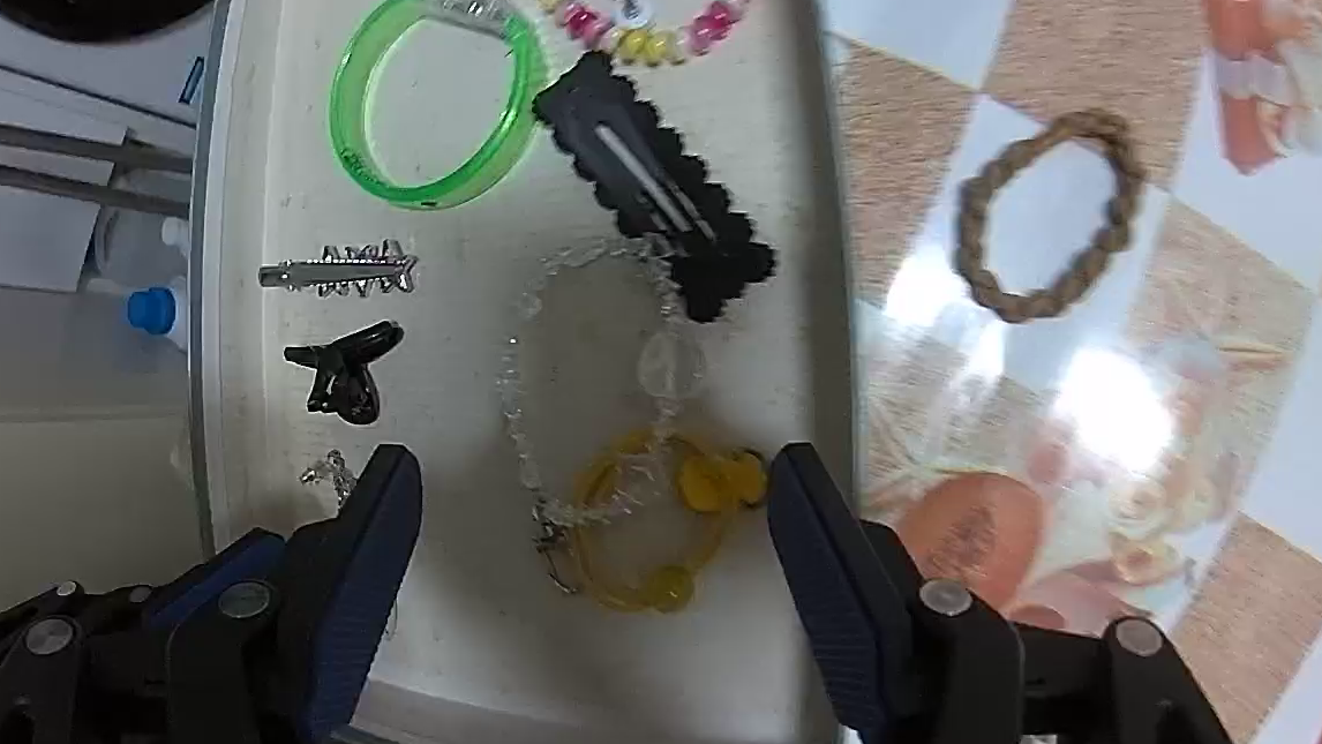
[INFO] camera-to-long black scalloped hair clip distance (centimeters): 19.1
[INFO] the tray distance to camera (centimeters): 20.1
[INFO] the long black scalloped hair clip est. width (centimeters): 2.7
